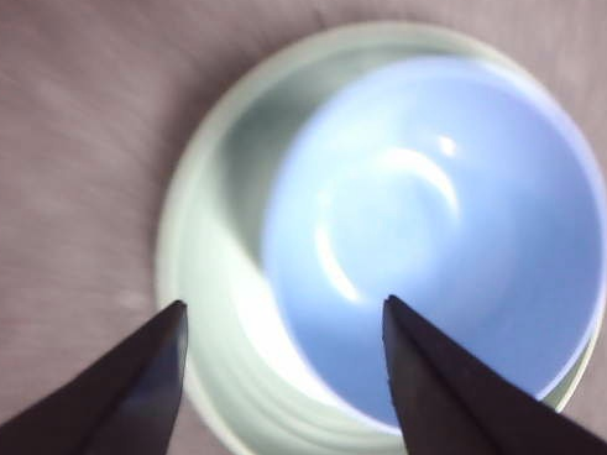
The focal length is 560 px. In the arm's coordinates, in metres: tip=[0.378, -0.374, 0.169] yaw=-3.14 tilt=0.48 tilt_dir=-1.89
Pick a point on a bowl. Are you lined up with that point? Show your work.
Bowl: pixel (441, 186)
Spot straight below the gripper: (243, 275)
Gap right in the image ≈ 0.094 m
Gap up in the image ≈ 0.041 m
Image right, in the arm's axes = (cos(yaw), sin(yaw)) = (cos(-3.14), sin(-3.14)) = (-1.000, -0.002)
Image up, in the arm's axes = (-sin(yaw), cos(yaw)) = (0.002, -1.000)
Move = gap right × image right + gap up × image up = 0.094 × (-1.000, -0.002) + 0.041 × (0.002, -1.000) = (-0.094, -0.041) m
New position = tip + move = (0.378, -0.374) + (-0.094, -0.041) = (0.284, -0.415) m
Length of the move = √((-0.094)² + (-0.041)²) = 0.103 m
Lined up (within 0.02 m)? 0.103 ≥ 0.02, so no
